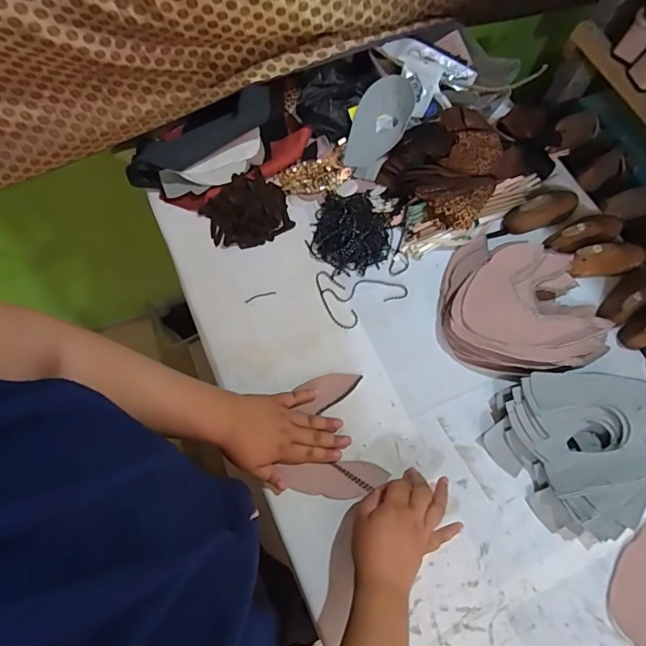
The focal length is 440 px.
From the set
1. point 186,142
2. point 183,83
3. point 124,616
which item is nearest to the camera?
point 124,616

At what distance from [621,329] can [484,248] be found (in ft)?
0.773

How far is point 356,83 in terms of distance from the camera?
75.8 centimetres

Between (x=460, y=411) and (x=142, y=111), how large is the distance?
750 mm

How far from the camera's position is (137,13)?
626 millimetres

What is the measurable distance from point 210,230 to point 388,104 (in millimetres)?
369

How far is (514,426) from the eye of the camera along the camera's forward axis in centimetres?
59.4

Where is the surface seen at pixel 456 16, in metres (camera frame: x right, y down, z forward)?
(0.254, -0.581, 0.835)

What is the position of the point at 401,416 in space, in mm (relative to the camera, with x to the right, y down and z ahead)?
(111, 131, 626)

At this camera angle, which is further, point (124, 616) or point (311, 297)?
point (311, 297)

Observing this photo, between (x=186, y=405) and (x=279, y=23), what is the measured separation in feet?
2.010

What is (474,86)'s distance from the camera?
76.6 centimetres

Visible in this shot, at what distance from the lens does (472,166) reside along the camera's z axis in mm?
690

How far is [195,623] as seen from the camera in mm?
249

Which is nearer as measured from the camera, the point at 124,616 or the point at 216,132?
the point at 124,616

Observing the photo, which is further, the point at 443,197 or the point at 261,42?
the point at 261,42

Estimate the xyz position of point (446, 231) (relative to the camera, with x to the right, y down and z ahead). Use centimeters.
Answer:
(19.8, -14.6, 70.8)

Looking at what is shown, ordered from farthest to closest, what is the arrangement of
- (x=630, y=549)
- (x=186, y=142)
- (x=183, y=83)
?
(x=183, y=83) > (x=186, y=142) > (x=630, y=549)

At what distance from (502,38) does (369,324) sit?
2.604 feet

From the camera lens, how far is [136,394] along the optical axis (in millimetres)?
435

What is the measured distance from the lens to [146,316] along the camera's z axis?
4.900ft

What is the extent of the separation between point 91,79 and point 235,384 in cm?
56.9

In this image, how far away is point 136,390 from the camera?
1.424 ft
